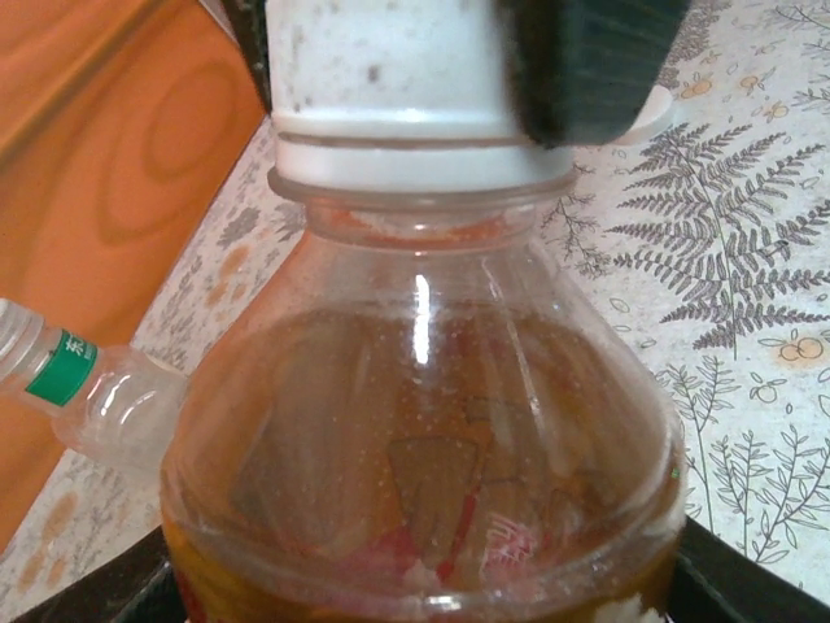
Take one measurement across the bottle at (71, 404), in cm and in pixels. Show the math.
Real size ~ 4.9 cm
Edge pixels: (59, 438), (95, 345)
Size in pixels = sqrt((95 - 59)**2 + (438 - 345)**2) = 100 px
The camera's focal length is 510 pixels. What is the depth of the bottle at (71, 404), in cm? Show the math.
Depth = focal length * real size / size in pixels = 510 * 4.9 / 100 = 25.0 cm
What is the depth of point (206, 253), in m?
0.55
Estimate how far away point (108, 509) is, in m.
0.38
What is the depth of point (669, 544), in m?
0.06
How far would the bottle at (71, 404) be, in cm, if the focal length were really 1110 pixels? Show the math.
Depth = focal length * real size / size in pixels = 1110 * 4.9 / 100 = 54.4 cm
